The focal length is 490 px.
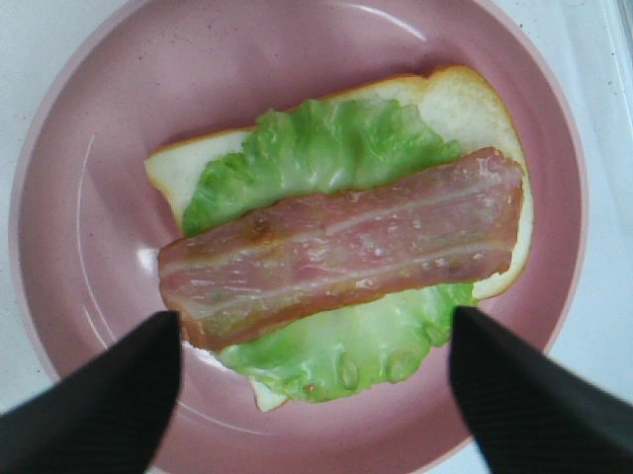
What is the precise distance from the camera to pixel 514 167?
183mm

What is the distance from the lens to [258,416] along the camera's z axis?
21.3 centimetres

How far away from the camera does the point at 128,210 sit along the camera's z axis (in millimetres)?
186

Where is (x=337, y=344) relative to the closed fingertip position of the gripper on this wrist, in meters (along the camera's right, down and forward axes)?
(0.009, 0.017, 0.065)

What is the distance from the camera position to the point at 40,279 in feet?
0.548

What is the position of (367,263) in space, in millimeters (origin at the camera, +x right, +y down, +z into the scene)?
(19, 18, 179)

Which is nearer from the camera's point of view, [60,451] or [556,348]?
[60,451]

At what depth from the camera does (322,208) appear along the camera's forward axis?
173mm

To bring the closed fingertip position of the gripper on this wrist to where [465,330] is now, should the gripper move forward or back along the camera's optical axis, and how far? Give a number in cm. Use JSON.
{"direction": "back", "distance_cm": 1.8}

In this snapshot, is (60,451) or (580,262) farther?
(580,262)

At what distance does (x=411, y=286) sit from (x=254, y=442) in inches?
3.81

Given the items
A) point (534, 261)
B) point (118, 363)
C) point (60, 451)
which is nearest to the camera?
point (60, 451)

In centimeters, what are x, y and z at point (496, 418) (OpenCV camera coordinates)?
(3.1, 3.5, 8.4)

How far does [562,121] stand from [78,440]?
18.3 cm

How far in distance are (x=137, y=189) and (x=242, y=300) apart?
0.197 ft

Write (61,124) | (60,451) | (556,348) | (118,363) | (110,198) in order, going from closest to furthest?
(60,451) → (118,363) → (61,124) → (110,198) → (556,348)

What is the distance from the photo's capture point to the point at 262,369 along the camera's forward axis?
0.183m

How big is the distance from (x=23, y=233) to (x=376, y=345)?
0.130 m

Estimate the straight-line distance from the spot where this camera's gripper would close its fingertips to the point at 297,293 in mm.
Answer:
54

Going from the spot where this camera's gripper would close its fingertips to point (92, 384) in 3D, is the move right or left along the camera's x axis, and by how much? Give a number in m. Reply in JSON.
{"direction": "left", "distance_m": 0.037}

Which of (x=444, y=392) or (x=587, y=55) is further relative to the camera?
(x=587, y=55)

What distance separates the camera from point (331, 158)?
0.560ft

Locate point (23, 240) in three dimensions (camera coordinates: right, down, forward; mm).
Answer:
(-94, 8, 159)

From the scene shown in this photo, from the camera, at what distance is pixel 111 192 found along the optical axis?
18.2 centimetres

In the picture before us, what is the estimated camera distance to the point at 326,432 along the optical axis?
0.711 feet

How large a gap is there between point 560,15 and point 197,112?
0.513ft

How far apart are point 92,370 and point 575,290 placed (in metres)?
0.186
